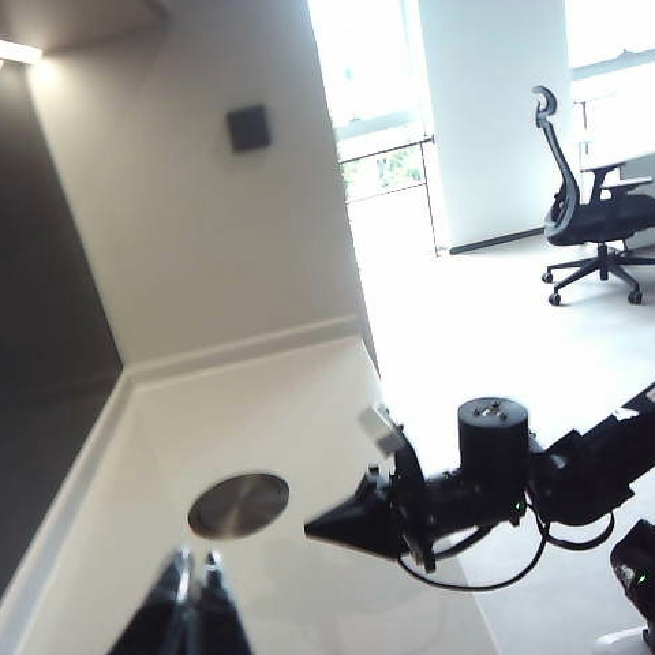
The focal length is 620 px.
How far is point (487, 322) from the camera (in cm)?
311.3
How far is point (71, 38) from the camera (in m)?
1.221
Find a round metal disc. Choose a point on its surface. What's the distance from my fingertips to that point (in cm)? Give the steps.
Where the fingertips would meet: pixel (196, 577), depth ≈ 9.5 cm
Round metal disc: pixel (238, 504), depth ≈ 98.4 cm
Ahead = object depth - fingertip depth = 98.4 - 9.5 = 88.9 cm
Right of the fingertips ≈ -2.1 cm
Down from the fingertips ≈ 24.0 cm
Distance = sqrt(ahead^2 + right^2 + down^2) = sqrt(88.9^2 + (-2.1)^2 + 24.0^2) = 92.1 cm
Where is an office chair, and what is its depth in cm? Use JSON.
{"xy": [601, 205], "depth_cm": 303.2}
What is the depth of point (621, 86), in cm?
398.9
